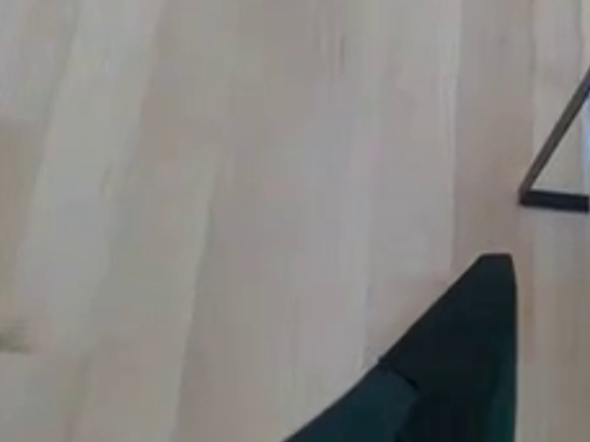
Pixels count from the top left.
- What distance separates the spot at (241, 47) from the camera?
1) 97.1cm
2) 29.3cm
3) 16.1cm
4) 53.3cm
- 4)
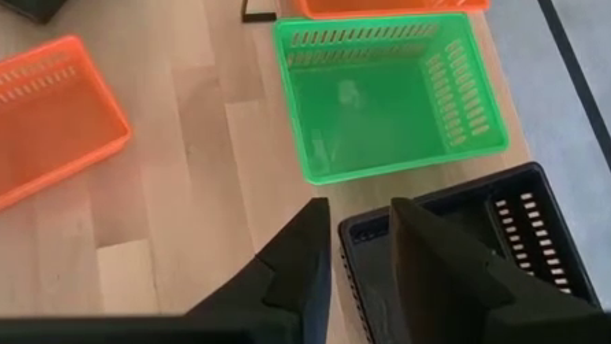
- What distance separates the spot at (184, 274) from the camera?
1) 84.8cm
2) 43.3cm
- 2)
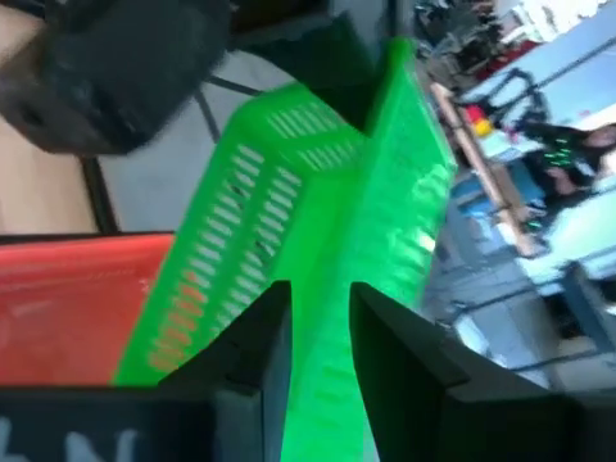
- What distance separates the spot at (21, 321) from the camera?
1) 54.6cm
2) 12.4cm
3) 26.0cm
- 3)
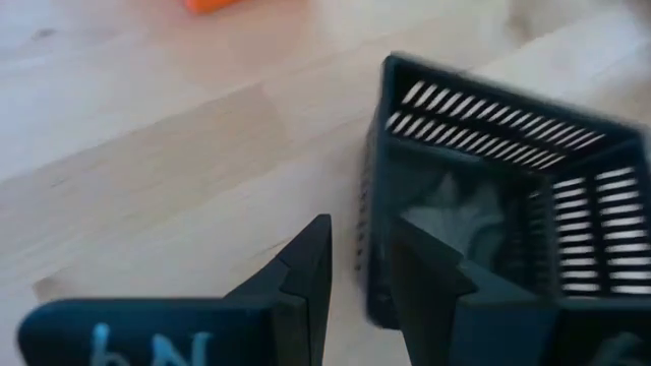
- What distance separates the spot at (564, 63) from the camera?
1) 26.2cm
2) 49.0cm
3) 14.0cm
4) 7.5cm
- 1)
